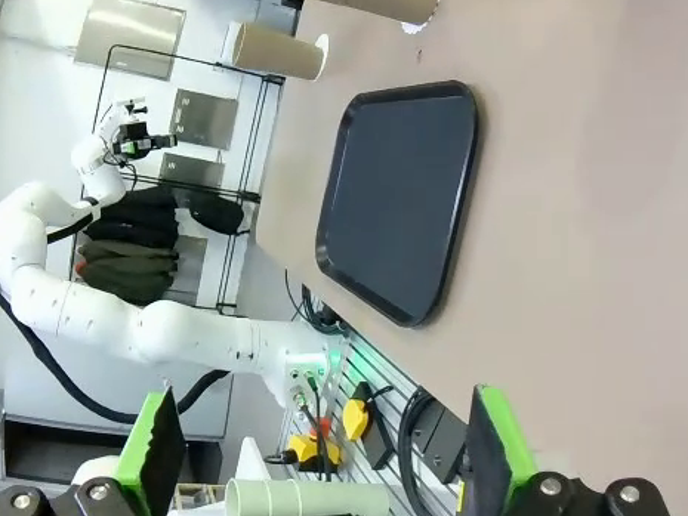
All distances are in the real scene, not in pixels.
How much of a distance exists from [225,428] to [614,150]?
465.2cm

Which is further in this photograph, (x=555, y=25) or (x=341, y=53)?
(x=341, y=53)

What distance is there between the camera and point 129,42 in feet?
12.562

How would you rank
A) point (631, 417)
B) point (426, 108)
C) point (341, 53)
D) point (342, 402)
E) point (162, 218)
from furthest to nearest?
1. point (162, 218)
2. point (342, 402)
3. point (341, 53)
4. point (426, 108)
5. point (631, 417)

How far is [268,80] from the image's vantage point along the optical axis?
4.292m

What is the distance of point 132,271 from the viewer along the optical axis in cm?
397.3

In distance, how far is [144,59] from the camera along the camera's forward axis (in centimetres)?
390.6

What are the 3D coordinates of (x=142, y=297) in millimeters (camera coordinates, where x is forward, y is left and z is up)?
(4156, 1638, -331)

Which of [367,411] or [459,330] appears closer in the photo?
[459,330]

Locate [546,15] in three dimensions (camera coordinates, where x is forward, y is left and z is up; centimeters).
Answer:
(42.5, -18.5, 21.6)

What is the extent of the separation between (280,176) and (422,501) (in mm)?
682

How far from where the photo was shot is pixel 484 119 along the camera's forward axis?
499 mm

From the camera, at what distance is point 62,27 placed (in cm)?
359.9

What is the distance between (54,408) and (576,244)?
4634 mm

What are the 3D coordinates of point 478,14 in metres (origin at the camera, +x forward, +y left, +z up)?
(0.522, -0.147, 0.260)

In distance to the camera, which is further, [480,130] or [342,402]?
[342,402]

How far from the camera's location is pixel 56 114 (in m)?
3.746

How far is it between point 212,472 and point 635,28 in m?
5.082

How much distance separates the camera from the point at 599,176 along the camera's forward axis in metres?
0.364

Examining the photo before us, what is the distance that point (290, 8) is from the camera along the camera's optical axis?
4069 mm

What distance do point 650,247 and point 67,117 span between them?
4.362 m

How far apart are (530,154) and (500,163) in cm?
3.8

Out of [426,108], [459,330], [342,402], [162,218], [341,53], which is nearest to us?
[459,330]
